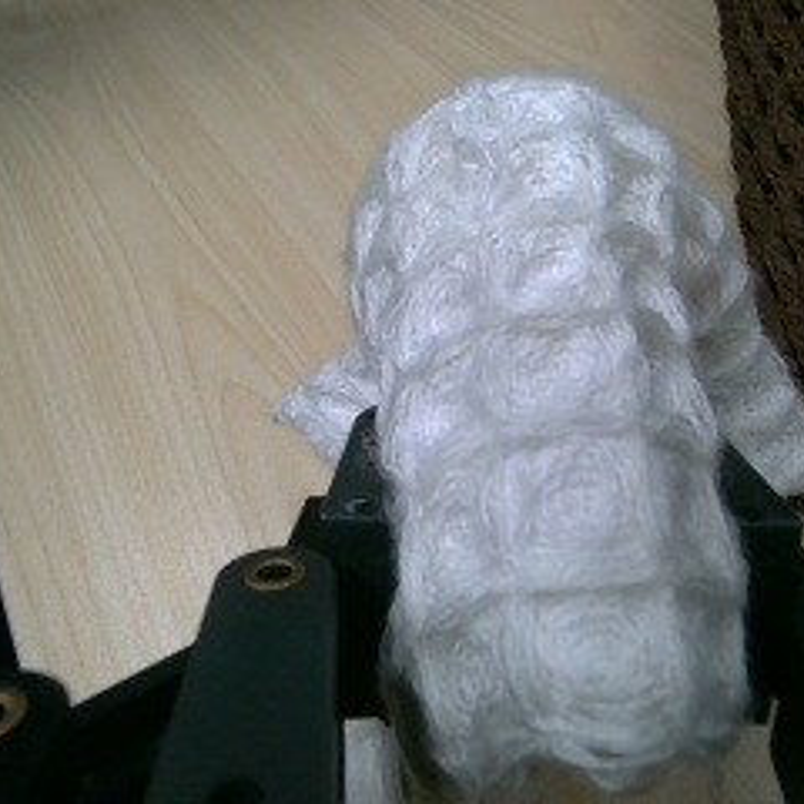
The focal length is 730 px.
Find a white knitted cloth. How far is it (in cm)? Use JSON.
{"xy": [567, 360], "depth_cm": 7.2}
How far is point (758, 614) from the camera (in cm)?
7.5
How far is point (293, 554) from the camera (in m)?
0.074
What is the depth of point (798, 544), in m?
0.076
